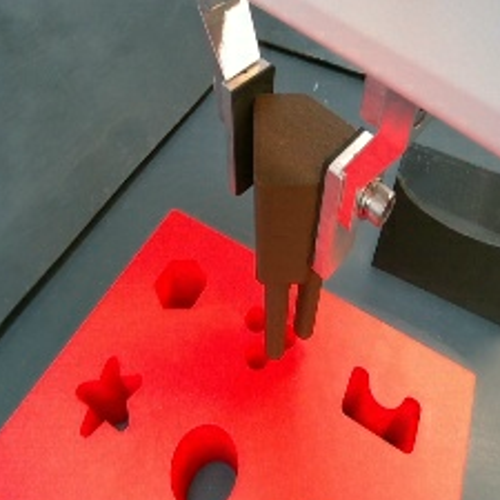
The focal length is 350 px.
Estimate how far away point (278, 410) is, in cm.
19.6
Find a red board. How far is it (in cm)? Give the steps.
Pixel: (321, 445)
Opposite edges: (36, 388), (472, 388)
Apparent size = 472 - 36 = 436 px
True size ≈ 25.5 cm
Distance from the camera = focal length * true size / apparent size = 350 * 25.5 / 436 = 20.5 cm
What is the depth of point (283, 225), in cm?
12.2
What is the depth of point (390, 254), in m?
0.29
